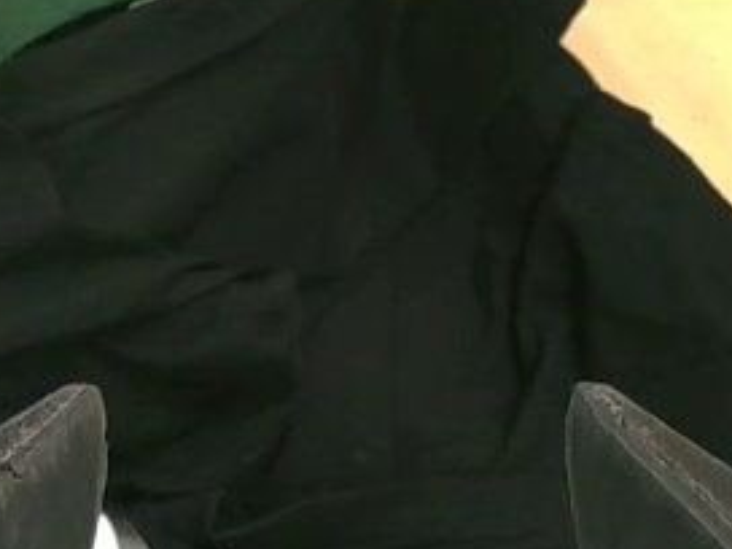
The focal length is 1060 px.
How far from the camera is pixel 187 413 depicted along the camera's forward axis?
1.256 ft

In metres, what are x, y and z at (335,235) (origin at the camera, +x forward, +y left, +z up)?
(0.473, 0.014, 0.017)

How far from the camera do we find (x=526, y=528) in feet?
1.446

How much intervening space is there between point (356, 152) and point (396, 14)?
0.261 feet

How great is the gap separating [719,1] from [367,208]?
0.273 meters

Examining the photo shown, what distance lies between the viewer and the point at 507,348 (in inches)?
19.60

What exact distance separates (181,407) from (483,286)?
0.180 meters

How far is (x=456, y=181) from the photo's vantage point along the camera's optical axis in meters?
0.518

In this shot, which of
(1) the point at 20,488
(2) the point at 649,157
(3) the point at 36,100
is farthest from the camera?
(2) the point at 649,157

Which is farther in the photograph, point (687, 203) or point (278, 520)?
point (687, 203)

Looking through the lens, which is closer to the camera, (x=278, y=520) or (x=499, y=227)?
(x=278, y=520)

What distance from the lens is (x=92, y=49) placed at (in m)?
0.365

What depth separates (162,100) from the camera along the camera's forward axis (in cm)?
37.9

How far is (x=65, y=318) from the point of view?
321 millimetres

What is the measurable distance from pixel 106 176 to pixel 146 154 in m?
0.017

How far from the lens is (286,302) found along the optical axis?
1.281 feet

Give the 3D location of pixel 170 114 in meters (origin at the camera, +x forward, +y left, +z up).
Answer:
(0.382, 0.071, 0.058)
